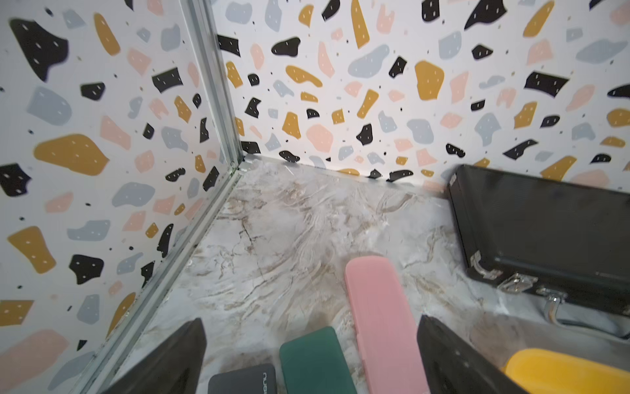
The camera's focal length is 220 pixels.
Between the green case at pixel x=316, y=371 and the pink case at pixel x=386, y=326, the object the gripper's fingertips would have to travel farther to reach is the pink case.
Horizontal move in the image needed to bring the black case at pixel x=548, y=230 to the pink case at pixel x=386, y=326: left.
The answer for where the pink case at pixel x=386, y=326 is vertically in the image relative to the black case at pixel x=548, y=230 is down.
